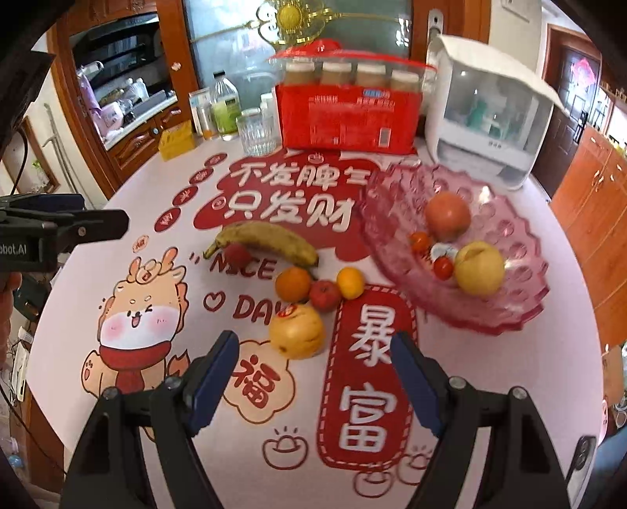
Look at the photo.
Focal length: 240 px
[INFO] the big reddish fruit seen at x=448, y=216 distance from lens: 27.2 cm
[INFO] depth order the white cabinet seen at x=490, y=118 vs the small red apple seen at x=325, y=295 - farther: The white cabinet
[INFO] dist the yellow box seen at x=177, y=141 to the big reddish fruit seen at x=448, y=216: 65.4 cm
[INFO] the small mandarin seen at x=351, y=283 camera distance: 25.5 cm
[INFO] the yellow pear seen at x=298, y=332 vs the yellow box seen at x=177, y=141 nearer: The yellow pear
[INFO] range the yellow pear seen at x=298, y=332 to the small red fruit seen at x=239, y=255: 13.5 cm
